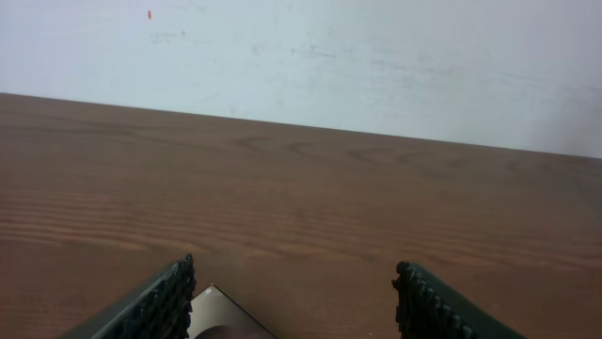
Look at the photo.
Q1. How far must the end effector travel sideways and vertically to aim directly at the phone?
a. right by 6.5cm, then down by 14.1cm
b. right by 6.5cm, then up by 14.1cm
c. left by 6.5cm, then up by 14.1cm
d. left by 6.5cm, then down by 14.1cm
A1. d.

Q2. What forward advance puts the fingertips level with the phone?
a. 9.4cm
b. 4.9cm
c. 18.1cm
A2. a.

